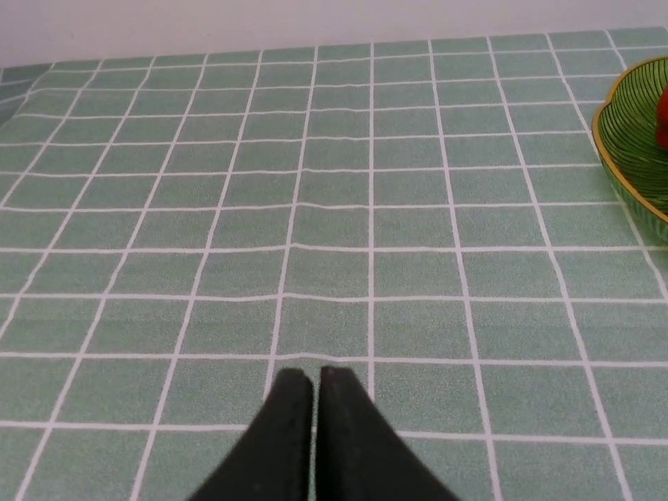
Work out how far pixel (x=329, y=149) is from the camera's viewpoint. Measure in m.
Approximately 0.497 m.
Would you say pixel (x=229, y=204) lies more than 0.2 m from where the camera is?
Yes.
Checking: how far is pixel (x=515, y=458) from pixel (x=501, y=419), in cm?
Approximately 2.1 cm.
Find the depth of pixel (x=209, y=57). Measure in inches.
Approximately 24.7 in.
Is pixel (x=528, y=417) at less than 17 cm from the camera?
No.
